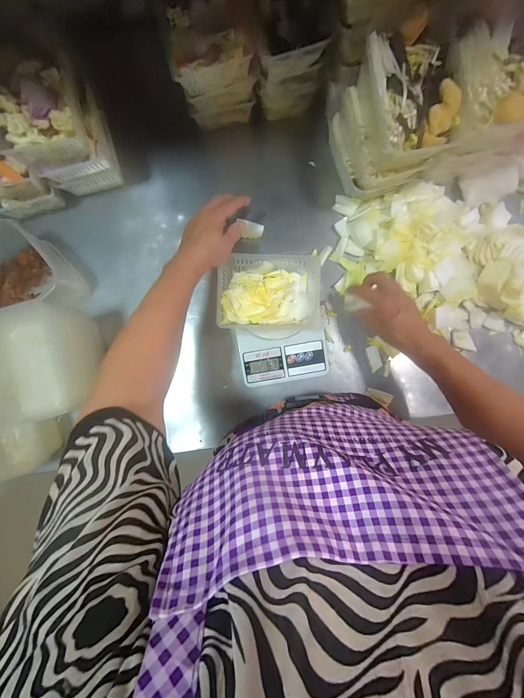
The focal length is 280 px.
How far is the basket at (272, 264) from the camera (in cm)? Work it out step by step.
Edges: (217, 291), (320, 291)
True size ~ 16.8 cm
Size in the image = 320 - 217 = 103 px
Depth = focal length * true size / size in the image = 280 * 16.8 / 103 = 45.7 cm
